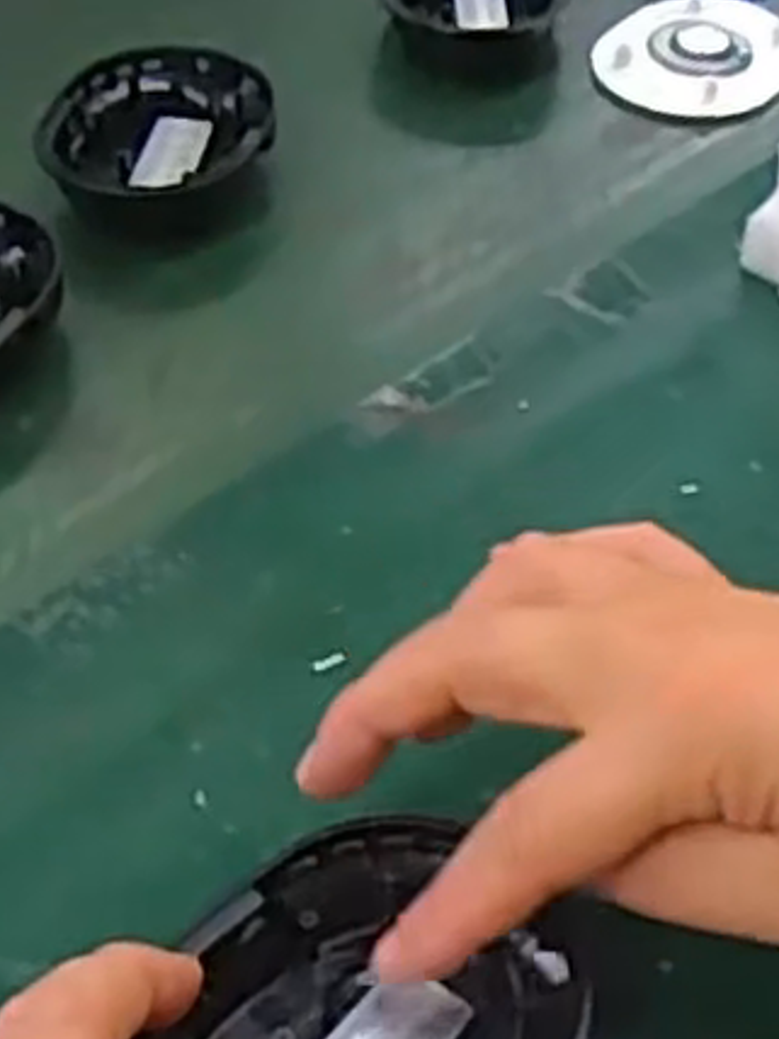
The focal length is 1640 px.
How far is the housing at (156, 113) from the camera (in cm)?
55.8
